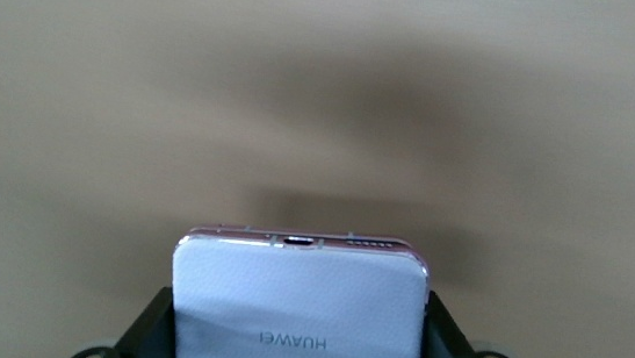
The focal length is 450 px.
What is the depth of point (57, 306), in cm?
24.4
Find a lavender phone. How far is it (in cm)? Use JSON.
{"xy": [291, 319], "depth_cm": 12.7}
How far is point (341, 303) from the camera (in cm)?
12.6
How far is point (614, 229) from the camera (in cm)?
18.4
